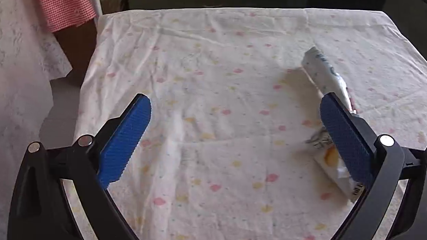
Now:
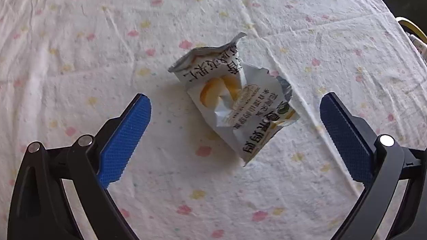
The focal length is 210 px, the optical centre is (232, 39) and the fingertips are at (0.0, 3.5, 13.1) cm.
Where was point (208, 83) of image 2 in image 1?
[330, 150]
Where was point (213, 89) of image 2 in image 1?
[334, 153]
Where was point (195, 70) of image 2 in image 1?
[323, 141]
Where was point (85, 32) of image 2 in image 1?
[220, 107]
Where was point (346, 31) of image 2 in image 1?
[410, 105]
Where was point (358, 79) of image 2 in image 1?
[420, 141]
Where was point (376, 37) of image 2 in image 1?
out of view
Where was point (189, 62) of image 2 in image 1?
[318, 136]
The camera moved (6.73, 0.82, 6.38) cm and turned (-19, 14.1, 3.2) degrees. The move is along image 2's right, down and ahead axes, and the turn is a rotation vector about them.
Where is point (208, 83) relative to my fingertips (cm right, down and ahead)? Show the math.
In image 1: (330, 150)
Lens distortion: too large to triangulate
Depth by eye: about 13.9 cm
Right of the camera = (x - centre x) * depth / focal length = (208 - 232) * 13.9 / 210 = -1.6 cm
Down from the camera = (y - centre y) * depth / focal length = (83 - 39) * 13.9 / 210 = 2.9 cm
From the fingertips = (right, down, depth) - fingertips = (-1.6, 2.9, 13.9) - (0.0, 3.5, 13.1) = (-1.6, -0.6, 0.8) cm
Would the fingertips close on that exact spot? maybe
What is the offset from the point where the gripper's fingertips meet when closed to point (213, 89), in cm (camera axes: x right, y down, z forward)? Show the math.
In image 1: (334, 153)
Lens distortion: too large to triangulate
Depth by eye: about 13.7 cm
Right of the camera = (x - centre x) * depth / focal length = (213 - 232) * 13.7 / 210 = -1.2 cm
Down from the camera = (y - centre y) * depth / focal length = (89 - 39) * 13.7 / 210 = 3.3 cm
From the fingertips = (right, down, depth) - fingertips = (-1.2, 3.3, 13.7) - (0.0, 3.5, 13.1) = (-1.2, -0.2, 0.6) cm
Would the fingertips close on that exact spot? maybe
